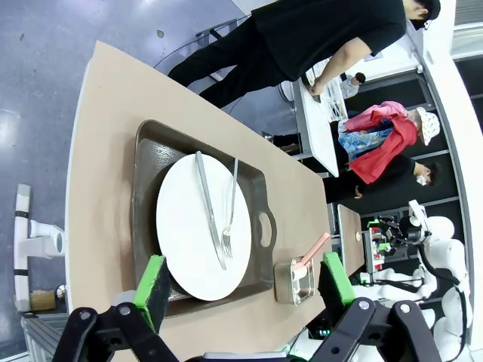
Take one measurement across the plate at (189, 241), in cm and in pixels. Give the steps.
Real size ≈ 25.1 cm
Edge pixels: (203, 154), (203, 299)
Size in pixels = 299 - 154 = 145 px
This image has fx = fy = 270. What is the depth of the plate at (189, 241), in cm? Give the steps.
Distance = focal length * real size / size in pixels = 270 * 25.1 / 145 = 46.7 cm
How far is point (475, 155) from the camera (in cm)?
311.2
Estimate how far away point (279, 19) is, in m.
1.062
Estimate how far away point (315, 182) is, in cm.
116.3
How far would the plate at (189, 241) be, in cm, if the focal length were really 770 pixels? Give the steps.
Distance = focal length * real size / size in pixels = 770 * 25.1 / 145 = 133.3 cm
